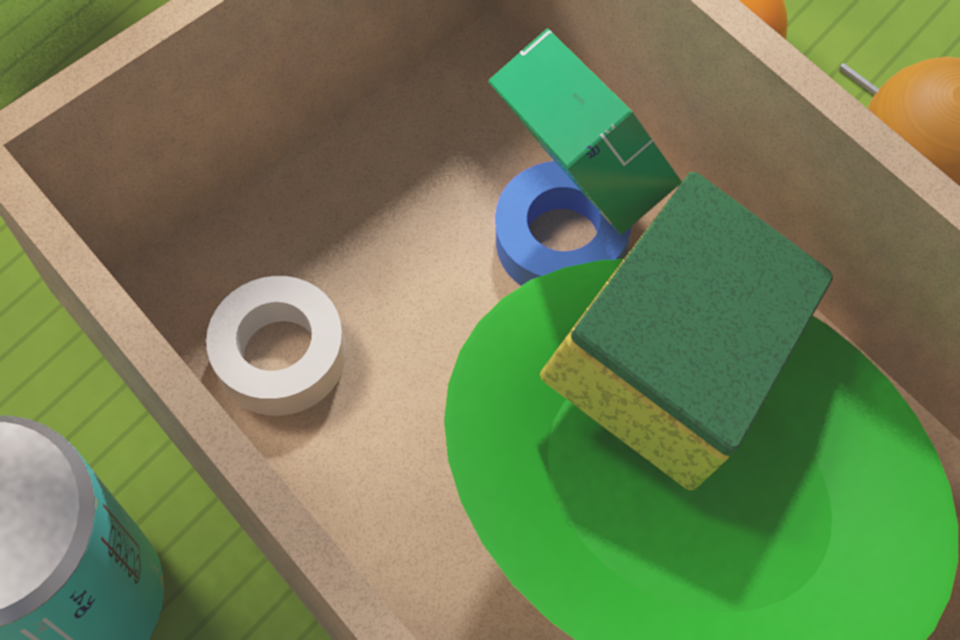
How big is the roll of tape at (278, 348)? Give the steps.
True size: about 5.9 cm
Edge pixels: (247, 284), (308, 407)
Size in the image = sqrt((308 - 247)^2 + (407 - 284)^2) = 137 px
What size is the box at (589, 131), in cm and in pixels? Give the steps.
True size: about 7.9 cm
Edge pixels: (519, 54), (655, 205)
Size in the image = sqrt((655 - 519)^2 + (205 - 54)^2) = 203 px
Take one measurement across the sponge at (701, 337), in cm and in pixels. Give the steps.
True size: about 6.7 cm
Edge pixels: (614, 273), (771, 389)
Size in the image = sqrt((771 - 614)^2 + (389 - 273)^2) = 195 px
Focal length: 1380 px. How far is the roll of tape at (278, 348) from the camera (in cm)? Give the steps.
Distance from the camera = focal length * true size / size in the image = 1380 * 5.9 / 137 = 59.4 cm
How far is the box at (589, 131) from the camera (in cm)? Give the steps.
Distance from the camera = focal length * true size / size in the image = 1380 * 7.9 / 203 = 53.7 cm
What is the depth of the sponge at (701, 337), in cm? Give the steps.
Distance from the camera = focal length * true size / size in the image = 1380 * 6.7 / 195 = 47.4 cm
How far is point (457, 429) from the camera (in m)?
0.47
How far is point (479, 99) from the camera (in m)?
0.65
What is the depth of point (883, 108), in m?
0.59
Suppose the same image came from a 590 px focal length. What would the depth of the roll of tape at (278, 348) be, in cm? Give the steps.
Distance from the camera = focal length * true size / size in the image = 590 * 5.9 / 137 = 25.4 cm
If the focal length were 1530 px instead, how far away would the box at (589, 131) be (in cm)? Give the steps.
Distance from the camera = focal length * true size / size in the image = 1530 * 7.9 / 203 = 59.5 cm
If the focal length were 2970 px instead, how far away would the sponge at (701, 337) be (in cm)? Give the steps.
Distance from the camera = focal length * true size / size in the image = 2970 * 6.7 / 195 = 102.0 cm
